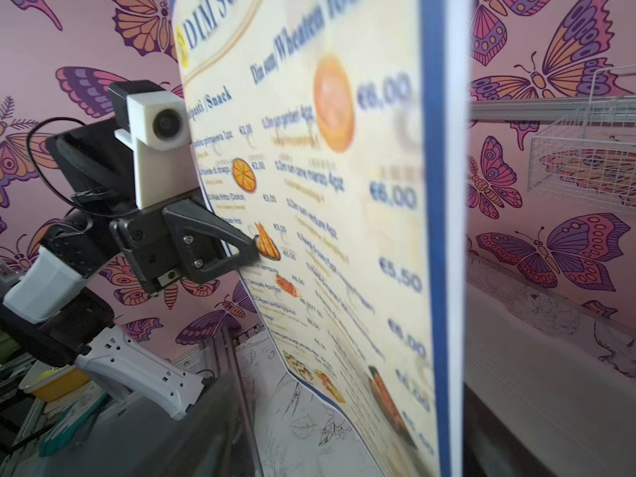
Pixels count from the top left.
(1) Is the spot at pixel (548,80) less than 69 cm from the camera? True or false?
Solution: true
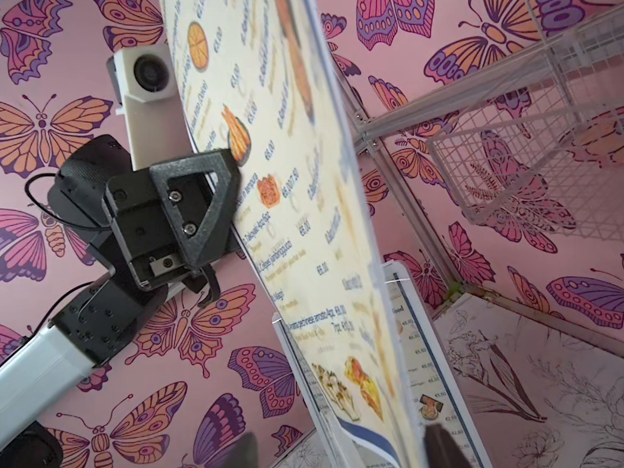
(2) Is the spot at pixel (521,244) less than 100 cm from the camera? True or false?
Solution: true
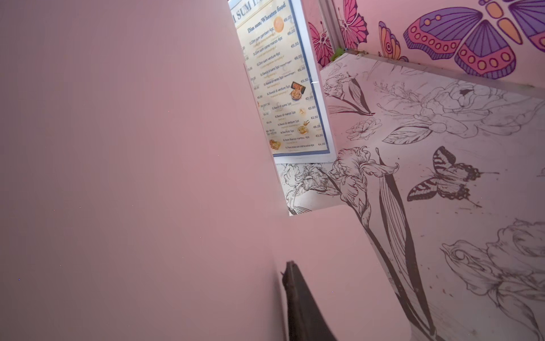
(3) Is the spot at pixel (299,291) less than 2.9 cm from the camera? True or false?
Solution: false
